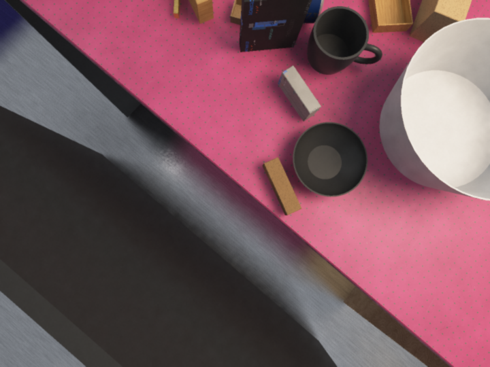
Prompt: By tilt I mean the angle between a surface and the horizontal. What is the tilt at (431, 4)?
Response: 90°.

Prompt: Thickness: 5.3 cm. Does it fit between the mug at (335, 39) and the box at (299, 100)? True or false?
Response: False.

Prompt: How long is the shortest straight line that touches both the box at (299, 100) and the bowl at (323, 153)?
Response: 1.7 cm.

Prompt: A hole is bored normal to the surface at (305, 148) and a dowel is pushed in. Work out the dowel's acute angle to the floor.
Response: 51°.

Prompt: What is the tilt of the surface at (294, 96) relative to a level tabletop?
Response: 89°.

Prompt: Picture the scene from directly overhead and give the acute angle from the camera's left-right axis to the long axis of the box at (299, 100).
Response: 57°.

